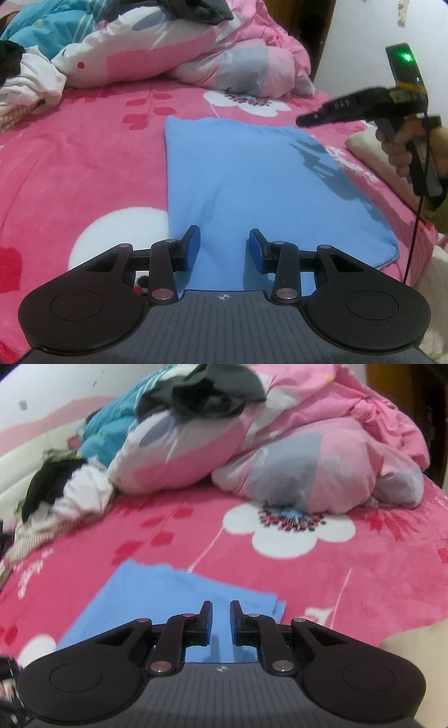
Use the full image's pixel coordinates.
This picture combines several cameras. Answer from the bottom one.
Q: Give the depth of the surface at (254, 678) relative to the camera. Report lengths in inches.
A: Roughly 2.1 inches from the viewpoint.
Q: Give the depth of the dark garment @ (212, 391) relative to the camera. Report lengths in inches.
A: Roughly 12.6 inches from the viewpoint.
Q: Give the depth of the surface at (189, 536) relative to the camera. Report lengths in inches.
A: Roughly 14.8 inches from the viewpoint.
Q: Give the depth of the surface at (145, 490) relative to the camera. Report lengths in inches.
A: Roughly 20.1 inches from the viewpoint.
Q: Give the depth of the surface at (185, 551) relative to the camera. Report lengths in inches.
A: Roughly 13.4 inches from the viewpoint.
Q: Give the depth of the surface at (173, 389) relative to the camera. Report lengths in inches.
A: Roughly 11.7 inches from the viewpoint.
